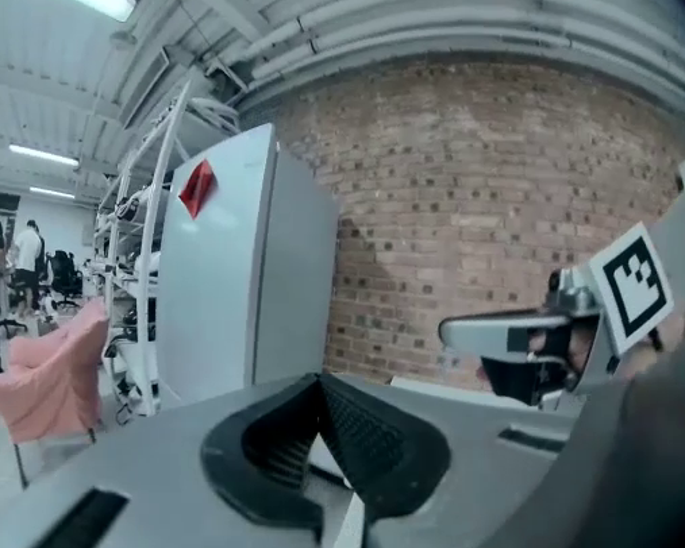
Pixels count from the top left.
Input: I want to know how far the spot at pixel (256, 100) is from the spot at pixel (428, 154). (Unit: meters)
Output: 1.552 meters.
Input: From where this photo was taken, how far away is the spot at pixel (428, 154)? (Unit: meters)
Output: 0.889 meters.
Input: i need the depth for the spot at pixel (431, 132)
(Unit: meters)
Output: 0.883 meters.
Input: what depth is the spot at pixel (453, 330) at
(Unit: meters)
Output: 0.159 meters.
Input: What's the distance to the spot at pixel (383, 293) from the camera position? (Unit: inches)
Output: 37.3 inches.
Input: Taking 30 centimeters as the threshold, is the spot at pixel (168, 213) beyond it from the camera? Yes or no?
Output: Yes.
